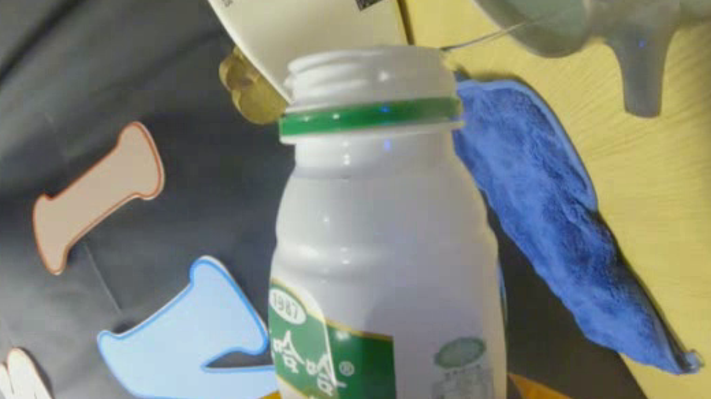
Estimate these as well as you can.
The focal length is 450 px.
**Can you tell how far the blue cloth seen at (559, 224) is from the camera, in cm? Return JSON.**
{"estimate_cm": 36.6}

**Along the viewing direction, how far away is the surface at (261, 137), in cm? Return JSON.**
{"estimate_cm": 59.6}

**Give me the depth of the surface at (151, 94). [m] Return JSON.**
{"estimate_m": 0.642}

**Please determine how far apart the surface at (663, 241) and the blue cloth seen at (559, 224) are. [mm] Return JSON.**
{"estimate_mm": 116}

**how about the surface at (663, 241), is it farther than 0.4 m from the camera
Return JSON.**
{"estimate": false}

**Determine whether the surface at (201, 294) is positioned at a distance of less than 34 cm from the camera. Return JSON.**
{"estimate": false}

